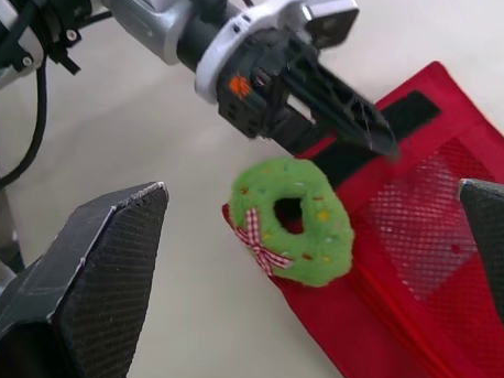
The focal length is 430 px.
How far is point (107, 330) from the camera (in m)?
0.068
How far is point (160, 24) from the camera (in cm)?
26.1
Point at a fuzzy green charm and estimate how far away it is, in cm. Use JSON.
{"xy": [314, 258], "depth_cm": 24.7}
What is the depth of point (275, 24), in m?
0.257
